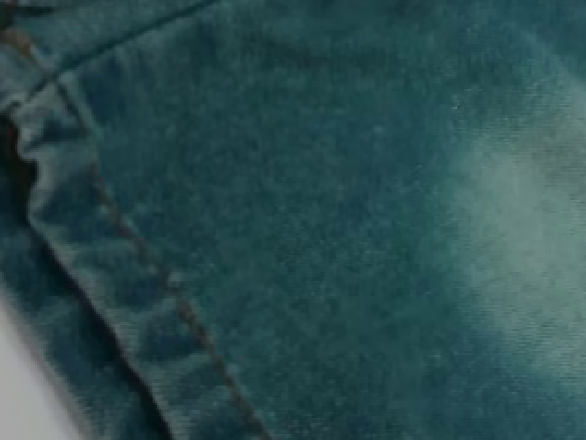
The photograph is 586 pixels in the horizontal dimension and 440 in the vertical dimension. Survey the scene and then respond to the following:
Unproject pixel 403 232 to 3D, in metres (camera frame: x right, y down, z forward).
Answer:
(0.023, 0.002, 0.228)

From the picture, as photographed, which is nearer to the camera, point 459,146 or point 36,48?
point 36,48

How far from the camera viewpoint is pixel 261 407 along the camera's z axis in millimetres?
193

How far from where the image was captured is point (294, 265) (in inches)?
8.30

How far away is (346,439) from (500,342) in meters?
0.046

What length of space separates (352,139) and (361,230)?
21 millimetres

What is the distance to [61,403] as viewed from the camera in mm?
181

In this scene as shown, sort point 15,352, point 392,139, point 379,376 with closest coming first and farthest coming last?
point 15,352
point 379,376
point 392,139

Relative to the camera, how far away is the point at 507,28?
0.269 m

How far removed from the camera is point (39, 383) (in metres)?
0.182

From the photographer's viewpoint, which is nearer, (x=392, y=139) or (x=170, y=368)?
(x=170, y=368)

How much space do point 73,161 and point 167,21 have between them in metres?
0.037

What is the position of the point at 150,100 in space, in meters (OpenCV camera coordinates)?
(-0.026, -0.022, 0.208)

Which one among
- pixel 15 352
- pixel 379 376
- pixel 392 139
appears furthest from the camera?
pixel 392 139

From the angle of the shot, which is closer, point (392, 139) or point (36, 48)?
point (36, 48)

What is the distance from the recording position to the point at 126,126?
20.4cm

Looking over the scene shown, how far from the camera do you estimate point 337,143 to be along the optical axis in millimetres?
230

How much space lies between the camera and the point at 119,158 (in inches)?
7.92

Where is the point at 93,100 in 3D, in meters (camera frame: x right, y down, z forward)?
(-0.034, -0.021, 0.201)

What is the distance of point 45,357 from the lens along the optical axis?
18.4 centimetres

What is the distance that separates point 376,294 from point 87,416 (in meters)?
0.063

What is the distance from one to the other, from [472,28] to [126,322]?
0.390ft

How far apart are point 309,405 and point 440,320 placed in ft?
0.125
